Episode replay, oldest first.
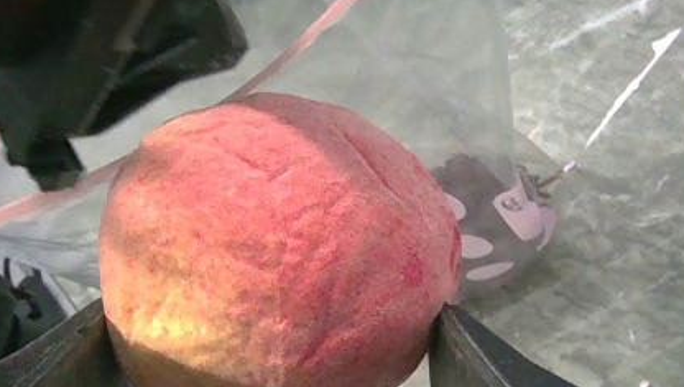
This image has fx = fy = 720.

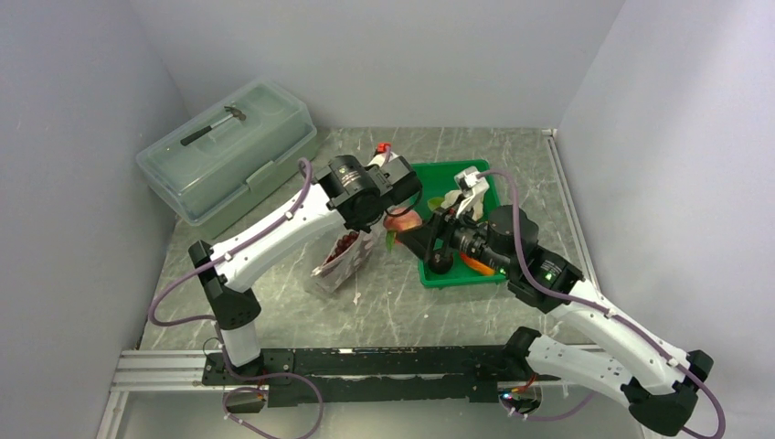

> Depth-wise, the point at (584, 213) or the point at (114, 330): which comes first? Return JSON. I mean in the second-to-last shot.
{"estimate": "point at (114, 330)"}
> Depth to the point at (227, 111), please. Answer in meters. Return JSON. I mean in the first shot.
{"estimate_m": 0.135}
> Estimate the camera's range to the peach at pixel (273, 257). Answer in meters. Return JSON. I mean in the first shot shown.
{"estimate_m": 0.117}
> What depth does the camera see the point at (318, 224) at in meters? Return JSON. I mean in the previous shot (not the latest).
{"estimate_m": 0.121}
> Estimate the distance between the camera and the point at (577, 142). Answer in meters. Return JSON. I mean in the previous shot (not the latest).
{"estimate_m": 0.475}
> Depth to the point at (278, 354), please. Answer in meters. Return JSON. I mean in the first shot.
{"estimate_m": 0.117}
